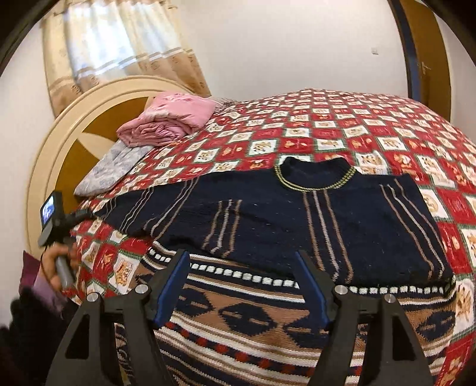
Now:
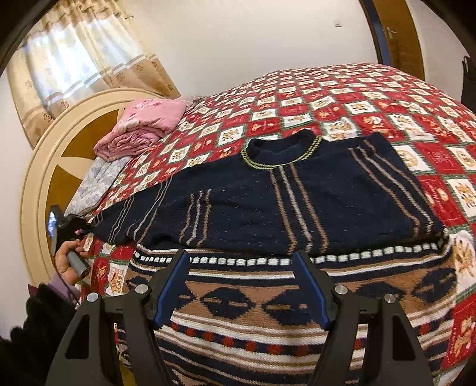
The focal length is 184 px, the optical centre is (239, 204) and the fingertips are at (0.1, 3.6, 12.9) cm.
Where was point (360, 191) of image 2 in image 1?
[386, 229]
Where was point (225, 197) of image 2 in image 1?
[256, 212]
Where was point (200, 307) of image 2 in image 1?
[217, 319]
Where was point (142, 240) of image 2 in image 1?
[159, 237]
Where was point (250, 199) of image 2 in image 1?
[282, 219]
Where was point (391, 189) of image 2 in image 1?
[413, 232]
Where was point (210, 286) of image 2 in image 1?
[231, 299]
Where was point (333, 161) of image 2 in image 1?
[365, 195]
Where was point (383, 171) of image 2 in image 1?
[408, 213]
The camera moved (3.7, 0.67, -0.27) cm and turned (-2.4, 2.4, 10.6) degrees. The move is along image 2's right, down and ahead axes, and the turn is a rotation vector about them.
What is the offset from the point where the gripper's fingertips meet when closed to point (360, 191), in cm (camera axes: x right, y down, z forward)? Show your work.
In image 1: (386, 229)
Lens distortion: too large to triangulate
Depth by eye ≈ 19.7 cm
Right of the camera ≈ 15.4 cm
Down from the camera ≈ -1.7 cm
Offset = (right, down, depth) − fingertips = (15.4, -1.7, 19.7) − (0.1, 3.6, 12.9) = (15.3, -5.3, 6.8) cm
Between the fingers? no
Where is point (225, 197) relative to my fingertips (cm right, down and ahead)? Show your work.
In image 1: (256, 212)
Lens distortion: small
Without the rotation = (256, 212) rotated by (2.4, -2.4, -10.6) degrees = (249, 202)
Parallax in x = 249 − 225 = 24 px
Pixels from centre = 249 − 239 = 10 px
Depth = (focal length × move right − pixels from centre × move ahead) / parallax = (184 × 3.7 − 10 × (-0.27)) / 24 = (680.8 − (-2.7)) / 24 = 683.5 / 24 = 28.5 cm
Right of the camera = (x − centre x) × depth / focal length = (225 − 239) × 28.5 / 184 = -2.2 cm
Down from the camera = (y − centre y) × depth / focal length = (197 − 204) × 28.5 / 184 = -1.1 cm
Offset = (right, down, depth) − fingertips = (-2.2, -1.1, 28.5) − (0.1, 3.6, 12.9) = (-2.3, -4.7, 15.6) cm
Between the fingers? no
